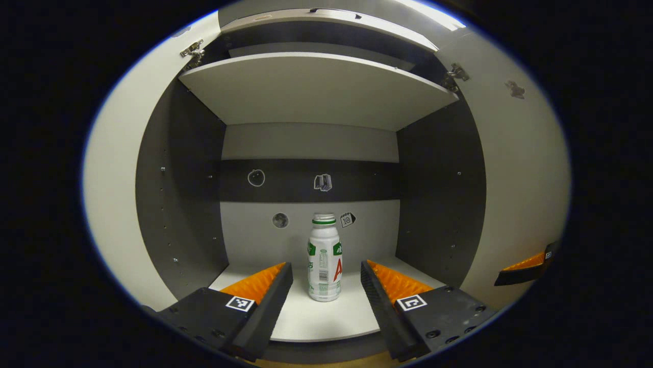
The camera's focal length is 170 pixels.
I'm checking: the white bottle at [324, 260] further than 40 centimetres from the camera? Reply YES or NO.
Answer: NO.
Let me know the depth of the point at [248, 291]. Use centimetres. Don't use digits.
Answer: Nine centimetres.
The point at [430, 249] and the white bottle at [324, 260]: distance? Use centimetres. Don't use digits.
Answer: Twenty-six centimetres.
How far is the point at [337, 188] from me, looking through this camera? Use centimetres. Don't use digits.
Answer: Forty-one centimetres.
